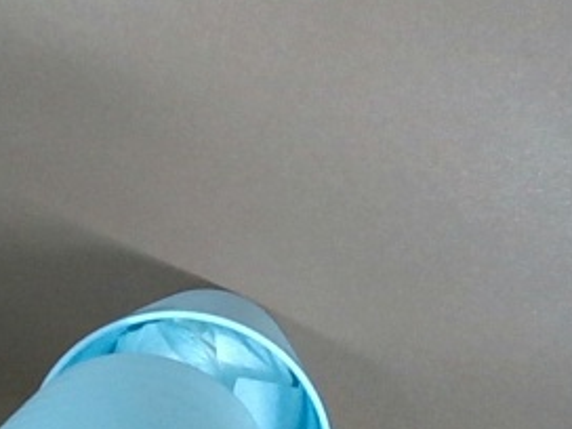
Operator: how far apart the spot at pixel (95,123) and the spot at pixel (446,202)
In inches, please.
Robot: 4.7 inches
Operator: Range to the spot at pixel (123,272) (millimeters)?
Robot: 277 millimeters
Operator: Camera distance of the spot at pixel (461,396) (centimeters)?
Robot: 28.0 centimeters
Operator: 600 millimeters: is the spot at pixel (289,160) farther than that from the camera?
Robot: no
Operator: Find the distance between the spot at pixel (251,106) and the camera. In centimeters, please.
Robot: 27.1 centimeters
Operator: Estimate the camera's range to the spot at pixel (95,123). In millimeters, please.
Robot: 272 millimeters
